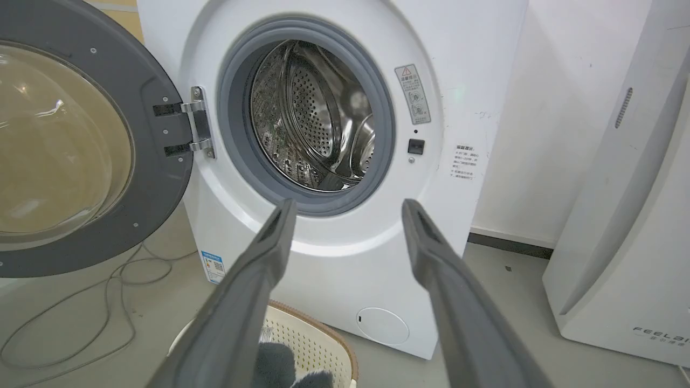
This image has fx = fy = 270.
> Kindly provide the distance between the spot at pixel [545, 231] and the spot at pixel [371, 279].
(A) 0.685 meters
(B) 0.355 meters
A
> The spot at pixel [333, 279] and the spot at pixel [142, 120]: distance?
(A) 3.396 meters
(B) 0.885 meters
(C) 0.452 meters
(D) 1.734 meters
C
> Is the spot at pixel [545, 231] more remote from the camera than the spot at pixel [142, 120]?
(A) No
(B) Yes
B
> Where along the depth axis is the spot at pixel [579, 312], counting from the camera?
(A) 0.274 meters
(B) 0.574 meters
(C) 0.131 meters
B
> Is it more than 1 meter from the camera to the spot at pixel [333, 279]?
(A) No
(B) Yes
A
